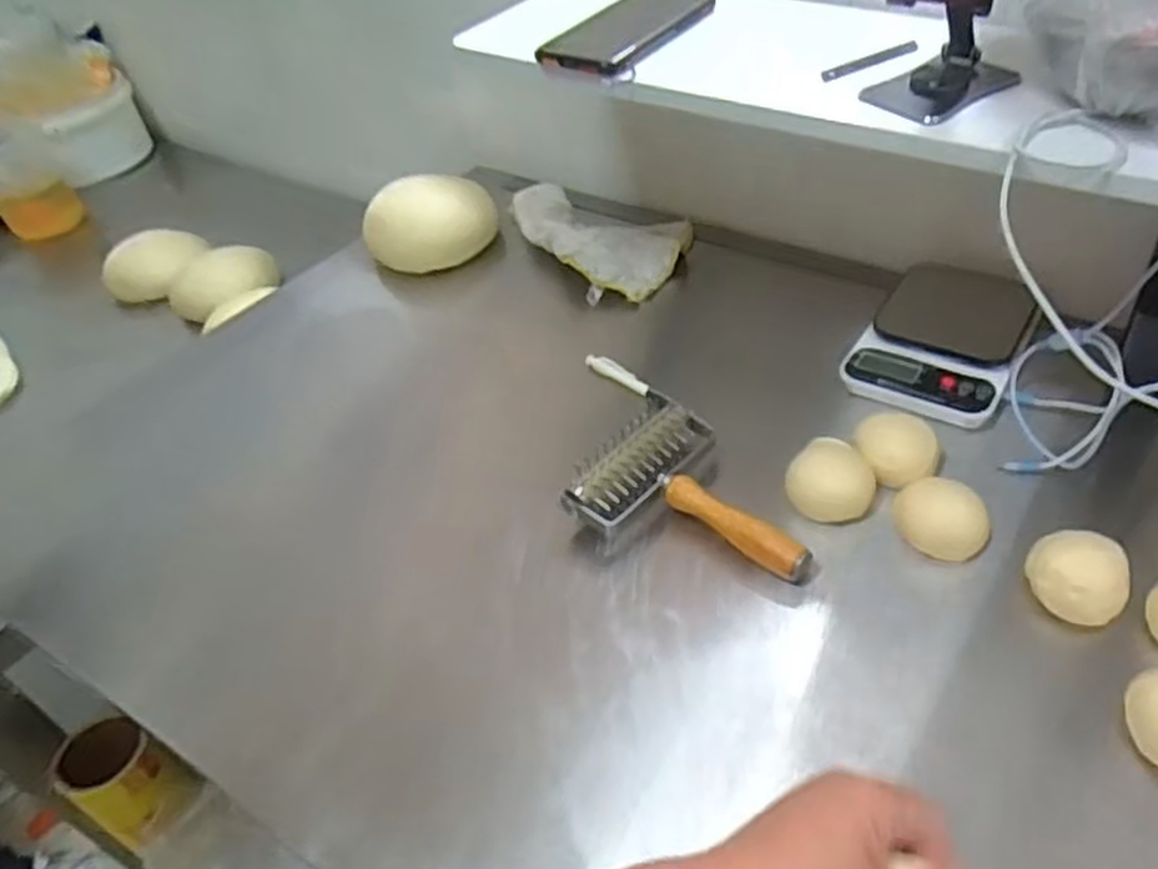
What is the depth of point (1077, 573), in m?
0.56
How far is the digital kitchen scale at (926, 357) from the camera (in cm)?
76.2
